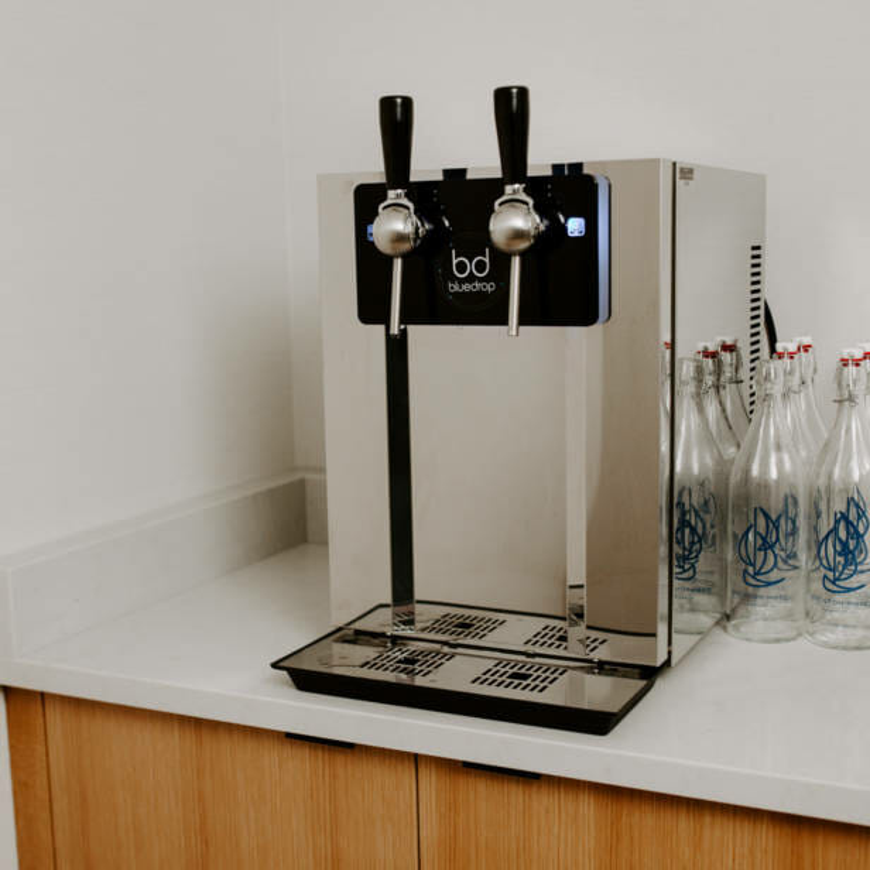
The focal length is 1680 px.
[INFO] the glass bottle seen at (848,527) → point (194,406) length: 0.8 m
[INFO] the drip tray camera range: 1.6 m
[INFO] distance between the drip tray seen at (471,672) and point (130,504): 0.6 m
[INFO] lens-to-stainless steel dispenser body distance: 1.7 m
